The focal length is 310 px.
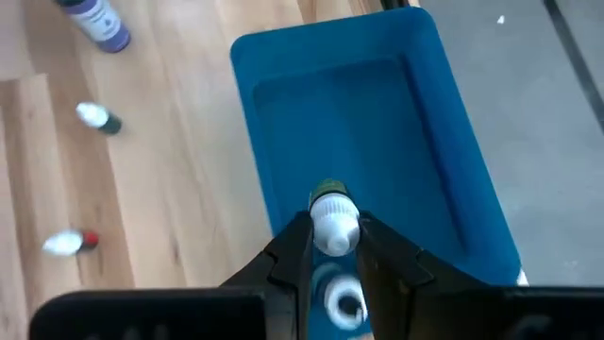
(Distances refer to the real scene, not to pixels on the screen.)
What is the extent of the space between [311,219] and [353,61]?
268 millimetres

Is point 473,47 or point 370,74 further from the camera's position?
point 473,47

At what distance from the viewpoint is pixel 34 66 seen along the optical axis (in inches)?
11.98

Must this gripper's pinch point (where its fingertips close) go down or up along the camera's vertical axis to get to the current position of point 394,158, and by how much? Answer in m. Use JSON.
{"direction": "up", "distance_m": 0.032}

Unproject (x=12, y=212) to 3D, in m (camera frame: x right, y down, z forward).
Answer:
(-0.267, 0.038, 0.276)

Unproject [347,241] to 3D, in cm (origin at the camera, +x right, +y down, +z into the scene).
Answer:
(1.2, 2.1, 8.9)

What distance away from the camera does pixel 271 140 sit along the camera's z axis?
0.306 metres

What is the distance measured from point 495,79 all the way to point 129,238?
149.9cm

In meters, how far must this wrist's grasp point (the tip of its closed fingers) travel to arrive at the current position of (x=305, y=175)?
0.195

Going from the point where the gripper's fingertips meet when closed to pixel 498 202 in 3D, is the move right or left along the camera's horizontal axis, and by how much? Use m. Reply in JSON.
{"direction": "right", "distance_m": 0.146}

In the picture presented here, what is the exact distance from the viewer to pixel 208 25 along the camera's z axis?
32.9cm

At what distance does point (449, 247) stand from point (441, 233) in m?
0.016

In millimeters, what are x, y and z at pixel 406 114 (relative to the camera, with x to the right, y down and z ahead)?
(107, -60, 324)

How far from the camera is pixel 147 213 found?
28.5cm

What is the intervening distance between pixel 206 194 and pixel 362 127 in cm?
17.1

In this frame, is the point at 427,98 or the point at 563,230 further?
the point at 563,230

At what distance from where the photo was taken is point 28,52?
30.7 centimetres

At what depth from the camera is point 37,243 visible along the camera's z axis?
0.893ft

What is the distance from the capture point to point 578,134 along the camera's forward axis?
1293 millimetres

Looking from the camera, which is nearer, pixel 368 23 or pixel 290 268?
pixel 290 268

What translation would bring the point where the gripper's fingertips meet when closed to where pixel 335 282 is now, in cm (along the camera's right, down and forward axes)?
(0.9, 5.4, 8.8)

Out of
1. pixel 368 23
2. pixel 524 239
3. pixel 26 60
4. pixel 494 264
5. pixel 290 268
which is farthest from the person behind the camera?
pixel 524 239

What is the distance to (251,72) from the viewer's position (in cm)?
29.5

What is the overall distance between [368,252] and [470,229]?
0.247 meters

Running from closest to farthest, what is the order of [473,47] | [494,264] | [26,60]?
1. [494,264]
2. [26,60]
3. [473,47]

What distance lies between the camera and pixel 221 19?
0.332 m

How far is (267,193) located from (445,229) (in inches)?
7.09
